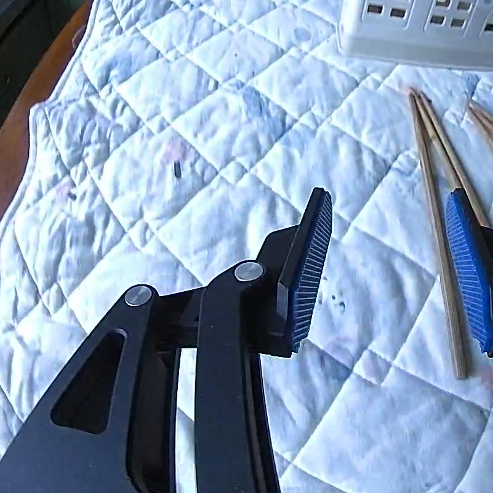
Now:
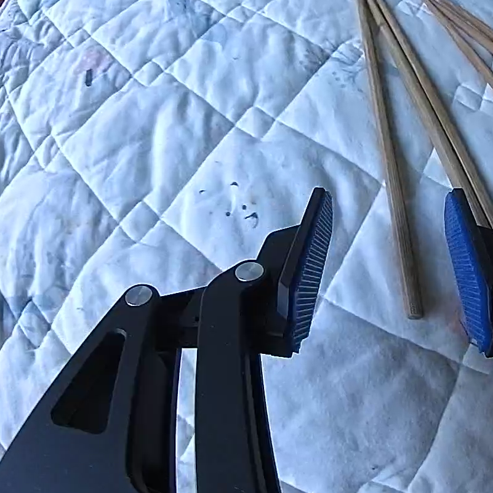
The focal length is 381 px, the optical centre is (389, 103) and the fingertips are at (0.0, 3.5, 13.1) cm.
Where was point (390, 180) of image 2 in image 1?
[443, 275]
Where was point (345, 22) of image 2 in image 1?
[403, 134]
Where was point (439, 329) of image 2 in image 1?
[476, 386]
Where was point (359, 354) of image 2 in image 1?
[419, 404]
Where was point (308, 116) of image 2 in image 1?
[378, 222]
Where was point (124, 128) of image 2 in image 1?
[219, 223]
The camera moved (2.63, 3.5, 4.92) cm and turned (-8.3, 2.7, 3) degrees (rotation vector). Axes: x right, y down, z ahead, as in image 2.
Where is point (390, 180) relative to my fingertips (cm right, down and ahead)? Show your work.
Match in image 1: (443, 275)
Lens distortion: too large to triangulate
Depth by eye ≈ 17.3 cm
Right of the camera = (x - centre x) × depth / focal length = (390 - 389) × 17.3 / 381 = 0.0 cm
Down from the camera = (y - centre y) × depth / focal length = (180 - 103) × 17.3 / 381 = 3.5 cm
From the fingertips = (right, down, depth) - fingertips = (0.0, 3.5, 17.3) - (0.0, 3.5, 13.1) = (0.0, 0.0, 4.2) cm
If I closed now, would that point be between the fingertips? no
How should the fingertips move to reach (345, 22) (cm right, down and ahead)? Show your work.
Match in image 1: (403, 134)
Lens distortion: small
With the camera's turn undone = (403, 134) rotated by (8.3, -2.7, -3) degrees = (385, 78)
Shift in y = 78 - 22 = 56 px
Pixels from centre = 78 - 103 = -25 px
Depth = (focal length × move down - pixels from centre × move ahead) / shift = (381 × 3.5 - (-25) × 4.92) / 56 = (1333.5 - (-123)) / 56 = 1456.5 / 56 = 26.0 cm
Right of the camera = (x - centre x) × depth / focal length = (345 - 389) × 26.0 / 381 = -3.0 cm
Down from the camera = (y - centre y) × depth / focal length = (22 - 103) × 26.0 / 381 = -5.5 cm
From the fingertips = (right, down, depth) - fingertips = (-3.0, -5.5, 26.0) - (0.0, 3.5, 13.1) = (-3.0, -9.0, 12.9) cm
If I closed now, would that point be between the fingertips? no
